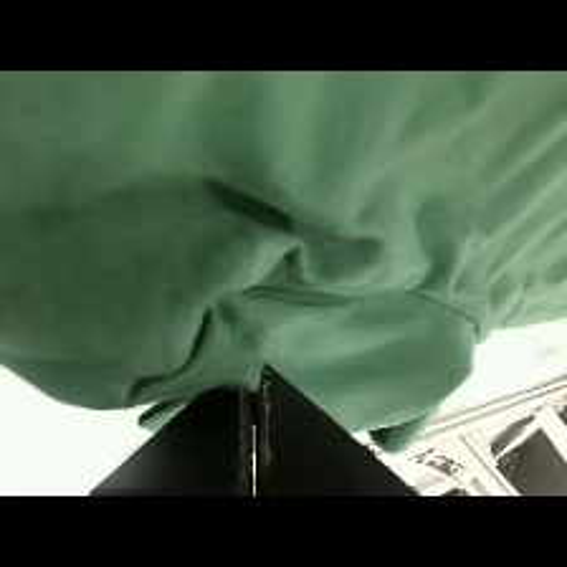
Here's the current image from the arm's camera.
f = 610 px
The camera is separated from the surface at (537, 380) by 501 mm.
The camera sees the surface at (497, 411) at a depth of 470 mm.
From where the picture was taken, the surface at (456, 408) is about 426 mm away.
